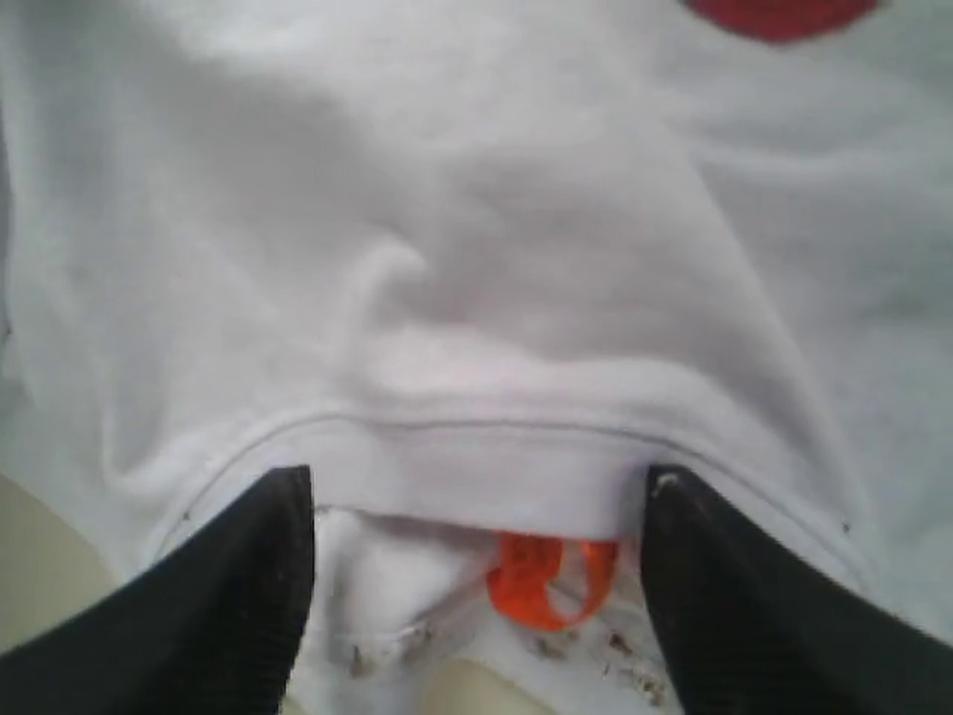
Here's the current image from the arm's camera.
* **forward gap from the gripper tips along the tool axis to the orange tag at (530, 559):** 0.017 m.
